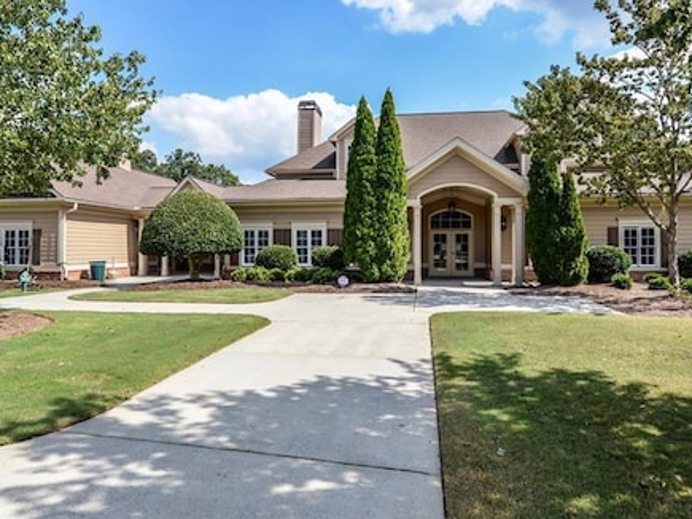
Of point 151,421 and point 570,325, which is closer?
point 151,421

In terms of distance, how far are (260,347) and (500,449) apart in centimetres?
479

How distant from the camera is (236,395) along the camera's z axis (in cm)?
576

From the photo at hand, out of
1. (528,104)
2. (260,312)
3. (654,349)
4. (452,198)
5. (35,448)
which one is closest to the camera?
(35,448)

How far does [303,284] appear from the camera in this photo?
18.6 meters

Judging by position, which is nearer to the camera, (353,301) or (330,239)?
(353,301)

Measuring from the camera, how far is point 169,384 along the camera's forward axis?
6.22 meters

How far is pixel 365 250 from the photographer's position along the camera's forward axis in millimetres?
17712

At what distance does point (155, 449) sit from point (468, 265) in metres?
19.1

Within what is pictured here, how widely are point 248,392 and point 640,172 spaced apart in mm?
13109

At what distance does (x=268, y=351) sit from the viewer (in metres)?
8.00

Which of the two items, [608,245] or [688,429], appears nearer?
[688,429]

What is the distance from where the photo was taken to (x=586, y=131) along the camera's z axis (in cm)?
1430

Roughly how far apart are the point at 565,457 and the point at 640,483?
0.54 m

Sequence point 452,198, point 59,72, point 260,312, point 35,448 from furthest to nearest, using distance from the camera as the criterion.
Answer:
point 452,198
point 260,312
point 59,72
point 35,448

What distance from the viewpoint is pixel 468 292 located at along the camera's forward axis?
53.5 ft

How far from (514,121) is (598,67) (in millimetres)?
11396

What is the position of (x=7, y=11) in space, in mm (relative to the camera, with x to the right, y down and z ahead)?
(-5930, -4342, 8893)

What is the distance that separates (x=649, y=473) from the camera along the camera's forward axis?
3.75 meters

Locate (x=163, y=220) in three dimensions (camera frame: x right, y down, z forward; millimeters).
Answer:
(-6587, -1430, 18533)

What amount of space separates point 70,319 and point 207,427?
7.72 metres

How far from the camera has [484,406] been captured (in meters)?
5.26

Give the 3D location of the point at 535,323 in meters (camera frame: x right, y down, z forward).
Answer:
(3.74, 1.26, 10.06)
